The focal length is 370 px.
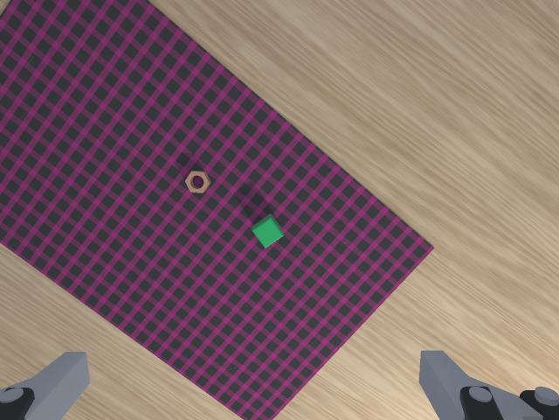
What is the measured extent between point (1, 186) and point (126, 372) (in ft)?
0.723

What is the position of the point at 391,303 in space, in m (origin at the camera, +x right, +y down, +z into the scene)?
(0.113, 0.094, 0.373)

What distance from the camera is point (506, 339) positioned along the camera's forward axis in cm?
38.0

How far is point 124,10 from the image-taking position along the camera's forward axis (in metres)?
0.322

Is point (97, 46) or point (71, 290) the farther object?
point (71, 290)

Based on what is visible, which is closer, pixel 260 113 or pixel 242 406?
pixel 260 113

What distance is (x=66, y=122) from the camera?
0.339 meters

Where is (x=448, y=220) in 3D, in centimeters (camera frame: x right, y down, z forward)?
(16.3, 1.0, 35.7)

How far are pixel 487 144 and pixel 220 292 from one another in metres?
0.292

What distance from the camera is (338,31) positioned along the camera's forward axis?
0.327 meters

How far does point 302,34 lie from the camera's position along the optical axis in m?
0.327

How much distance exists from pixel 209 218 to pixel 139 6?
0.195 meters

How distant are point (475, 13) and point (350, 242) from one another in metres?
0.231

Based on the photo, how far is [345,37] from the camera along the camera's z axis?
32.7 cm

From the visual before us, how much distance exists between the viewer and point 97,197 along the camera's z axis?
351mm

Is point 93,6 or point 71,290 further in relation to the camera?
point 71,290

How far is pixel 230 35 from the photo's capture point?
32.7 centimetres
